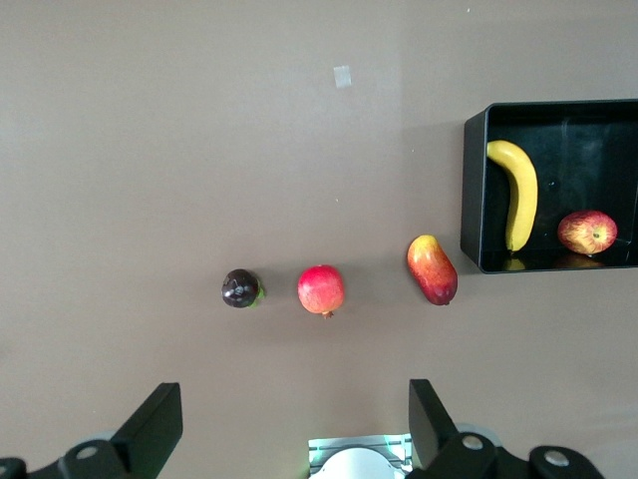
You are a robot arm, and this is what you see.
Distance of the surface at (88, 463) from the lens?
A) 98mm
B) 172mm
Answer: A)
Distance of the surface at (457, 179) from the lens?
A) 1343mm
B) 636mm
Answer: B)
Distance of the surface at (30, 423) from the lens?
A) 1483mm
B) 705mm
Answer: B)
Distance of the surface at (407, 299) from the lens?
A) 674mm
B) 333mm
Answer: A)
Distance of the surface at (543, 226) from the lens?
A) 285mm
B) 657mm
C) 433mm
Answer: B)
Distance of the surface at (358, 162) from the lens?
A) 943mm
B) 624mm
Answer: B)
